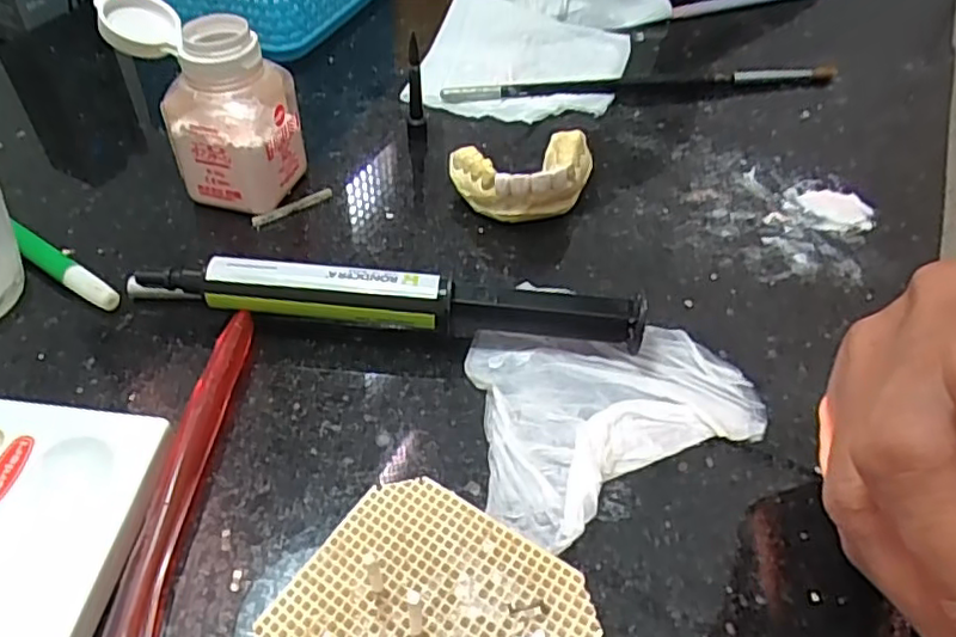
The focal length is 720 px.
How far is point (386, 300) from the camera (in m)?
0.23
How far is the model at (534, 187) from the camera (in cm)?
28.2
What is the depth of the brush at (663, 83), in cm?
34.5
